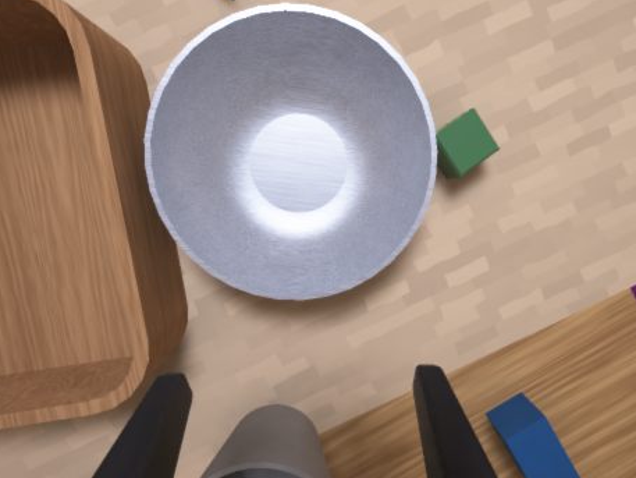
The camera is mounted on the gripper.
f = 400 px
Along the camera's viewing axis, the bowl at x=290, y=152 is 10 inches out.
Comparing the cup at x=269, y=448 and the spot at pixel x=483, y=378, the smaller distance from the camera belongs to the cup at x=269, y=448.
The distance of the bowl at x=290, y=152 from the cup at x=269, y=448 is about 7 inches.
From the block at x=464, y=144 to the bin at x=24, y=216 it is 10 inches.
Going straight from the spot at pixel x=348, y=179 to the spot at pixel x=75, y=220 covers 7 inches.
The block at x=464, y=144 sits 9 inches from the camera.
Relative to the camera, the bin at x=24, y=216 sits at a depth of 10 inches.
Between the spot at pixel x=530, y=67 and the spot at pixel x=401, y=71, the one that comes first in depth is the spot at pixel x=401, y=71.
